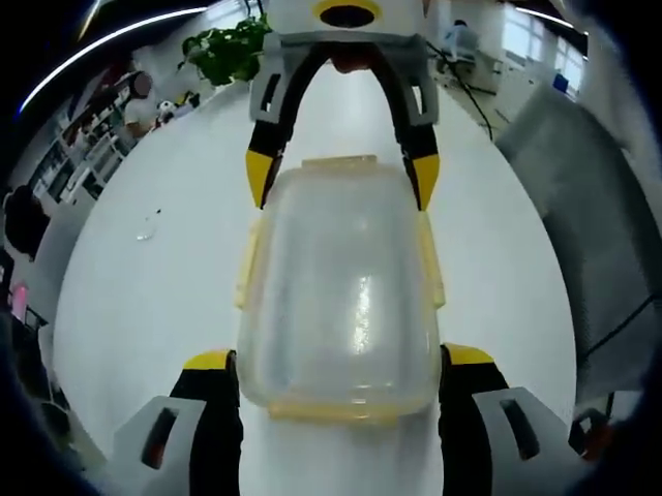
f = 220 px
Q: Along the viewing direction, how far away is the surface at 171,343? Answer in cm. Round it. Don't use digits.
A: seventeen centimetres
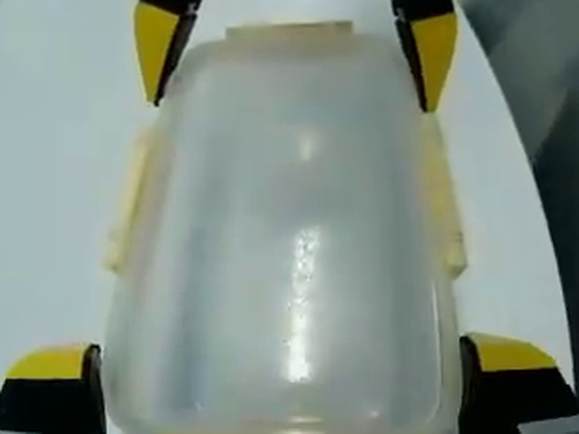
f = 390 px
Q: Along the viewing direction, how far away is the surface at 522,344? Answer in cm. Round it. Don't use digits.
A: eleven centimetres
